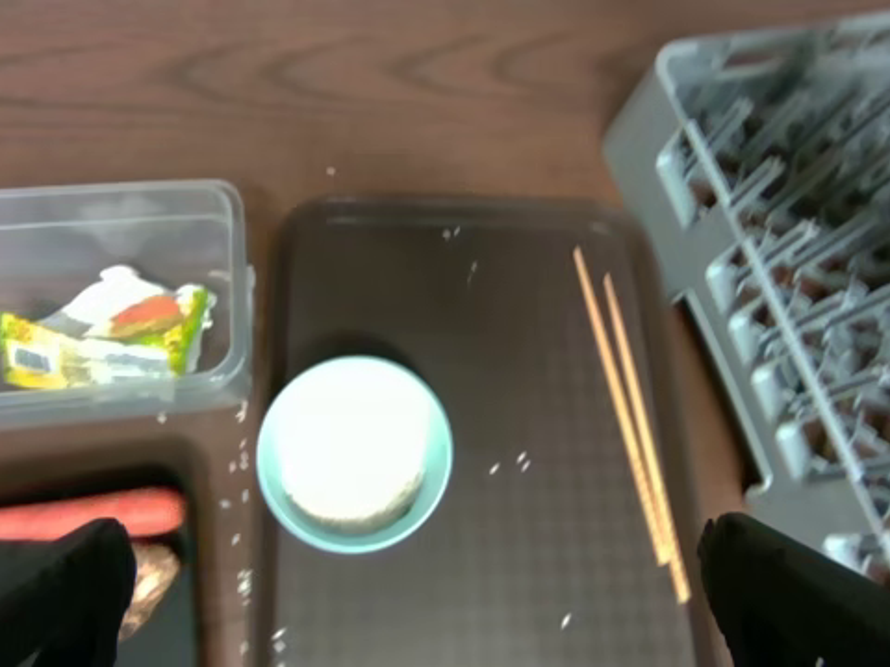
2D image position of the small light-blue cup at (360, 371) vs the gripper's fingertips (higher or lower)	higher
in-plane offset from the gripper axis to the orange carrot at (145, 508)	left by 16.9 cm, then down by 18.7 cm
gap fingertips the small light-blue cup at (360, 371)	30.8 cm
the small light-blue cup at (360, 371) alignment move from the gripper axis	left by 3.9 cm, then down by 12.6 cm
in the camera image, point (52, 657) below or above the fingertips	below
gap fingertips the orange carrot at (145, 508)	33.0 cm
